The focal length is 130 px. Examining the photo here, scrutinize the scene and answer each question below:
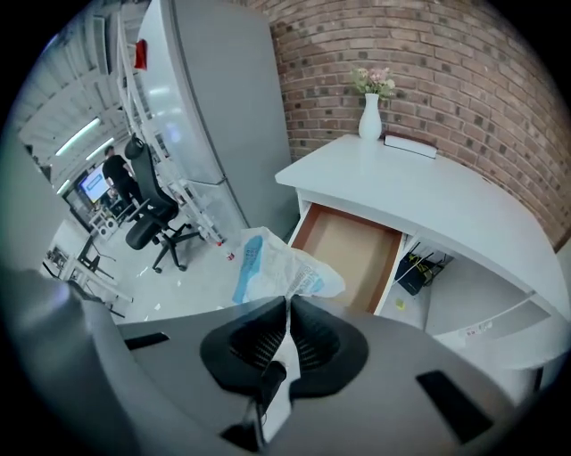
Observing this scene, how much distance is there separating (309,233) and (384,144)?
521 mm

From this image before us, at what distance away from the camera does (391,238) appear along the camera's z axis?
392 mm

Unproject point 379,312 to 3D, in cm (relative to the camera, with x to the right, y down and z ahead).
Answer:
(22.6, 20.6, 26.1)

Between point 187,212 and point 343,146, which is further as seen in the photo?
point 187,212

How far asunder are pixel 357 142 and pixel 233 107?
561 millimetres

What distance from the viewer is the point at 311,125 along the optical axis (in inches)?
28.32

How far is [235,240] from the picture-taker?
1.01 m

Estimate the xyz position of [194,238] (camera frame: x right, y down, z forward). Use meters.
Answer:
(-1.074, 0.117, 1.383)

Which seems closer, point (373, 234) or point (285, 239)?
point (373, 234)

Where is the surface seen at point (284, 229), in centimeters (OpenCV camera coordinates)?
(-2.5, 1.1, 115.3)

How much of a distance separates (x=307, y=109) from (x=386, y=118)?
0.45 m

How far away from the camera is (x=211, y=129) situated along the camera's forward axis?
1.347ft

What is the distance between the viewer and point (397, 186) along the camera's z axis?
0.865 ft

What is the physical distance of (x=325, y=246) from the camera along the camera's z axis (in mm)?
474

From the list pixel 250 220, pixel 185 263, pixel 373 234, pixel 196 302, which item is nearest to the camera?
pixel 373 234

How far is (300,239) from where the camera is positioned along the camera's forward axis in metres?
0.45

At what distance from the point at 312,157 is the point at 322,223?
24.2 centimetres

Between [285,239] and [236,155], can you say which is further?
[285,239]

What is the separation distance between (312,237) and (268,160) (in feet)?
1.73

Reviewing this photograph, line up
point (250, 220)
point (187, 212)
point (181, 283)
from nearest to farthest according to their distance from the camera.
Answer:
point (250, 220)
point (181, 283)
point (187, 212)

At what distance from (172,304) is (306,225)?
1333 millimetres

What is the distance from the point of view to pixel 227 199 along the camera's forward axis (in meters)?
0.60

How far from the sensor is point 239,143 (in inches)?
21.21
